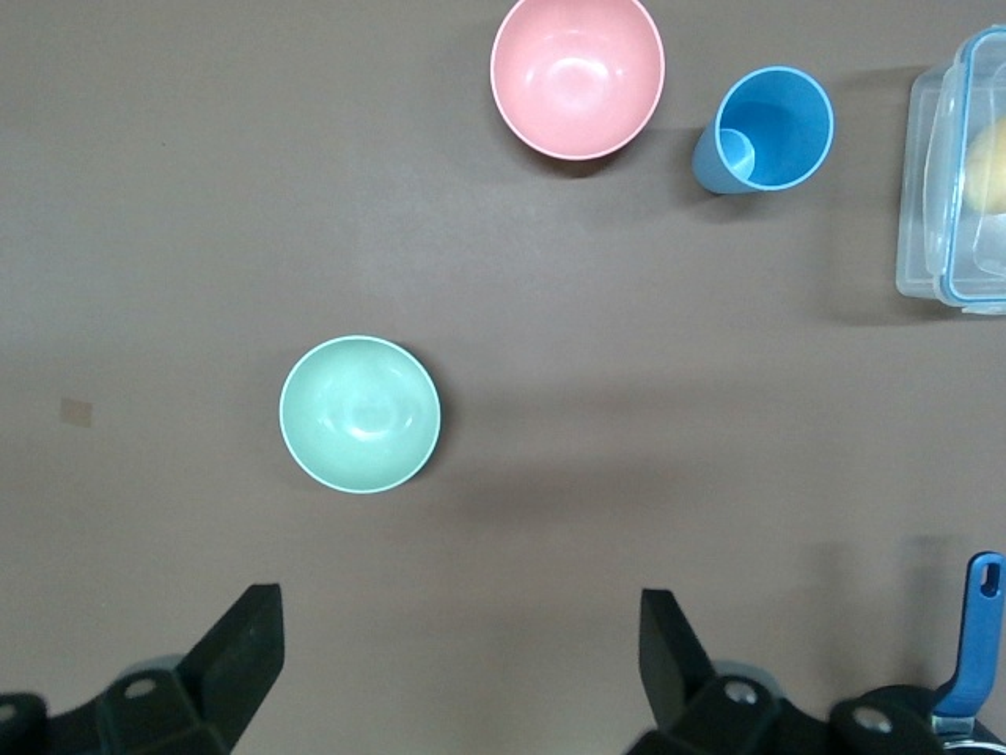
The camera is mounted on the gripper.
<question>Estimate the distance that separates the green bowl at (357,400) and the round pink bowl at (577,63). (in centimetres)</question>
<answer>34.6 centimetres</answer>
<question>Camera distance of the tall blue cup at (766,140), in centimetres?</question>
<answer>50.1 centimetres</answer>
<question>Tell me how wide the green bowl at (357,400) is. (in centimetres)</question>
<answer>13.5 centimetres</answer>
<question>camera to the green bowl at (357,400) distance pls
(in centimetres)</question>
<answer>55.2 centimetres</answer>
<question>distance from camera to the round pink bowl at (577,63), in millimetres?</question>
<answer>506 millimetres</answer>
